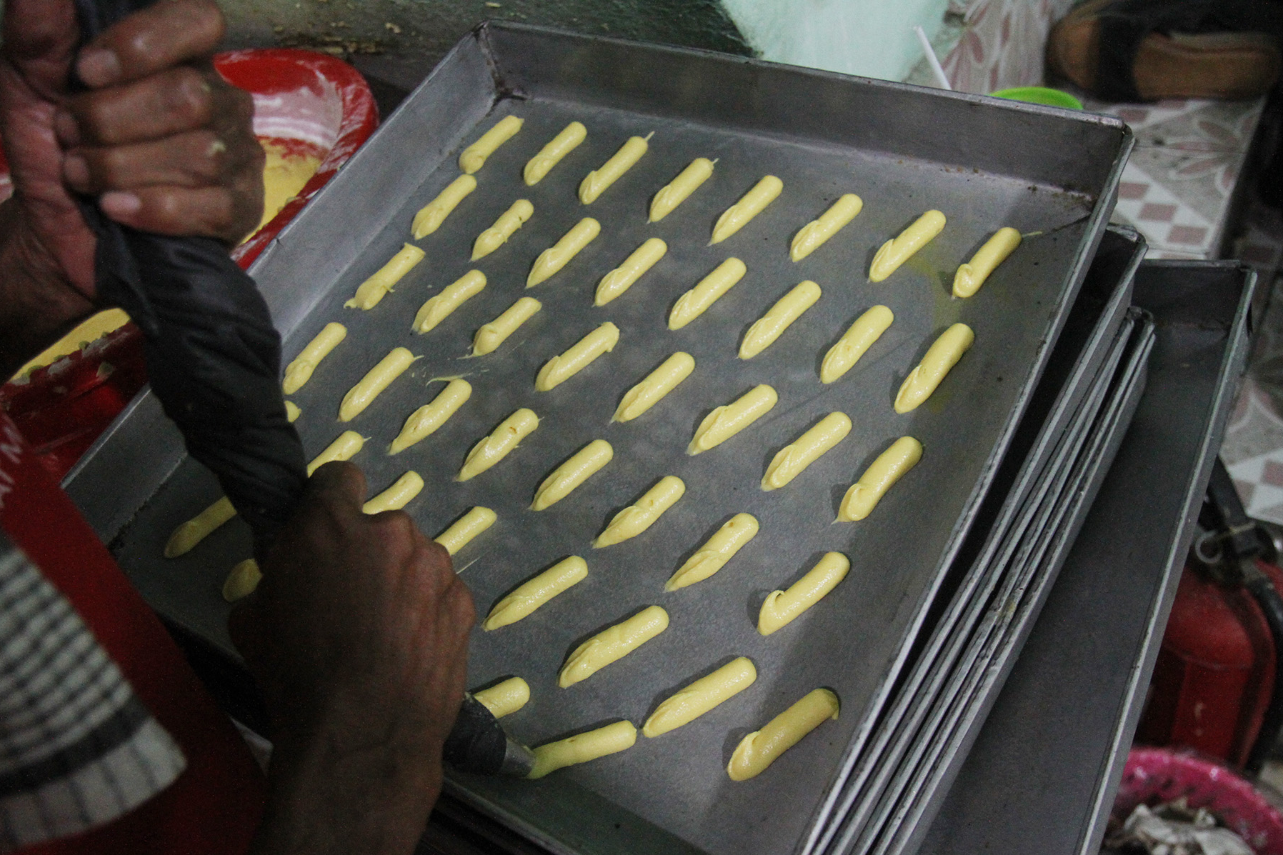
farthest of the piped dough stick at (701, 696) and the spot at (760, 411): spot at (760, 411)
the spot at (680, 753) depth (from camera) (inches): 24.7
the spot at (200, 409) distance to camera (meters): 0.529
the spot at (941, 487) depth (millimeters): 667
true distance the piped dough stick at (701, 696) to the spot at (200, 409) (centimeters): 29.4
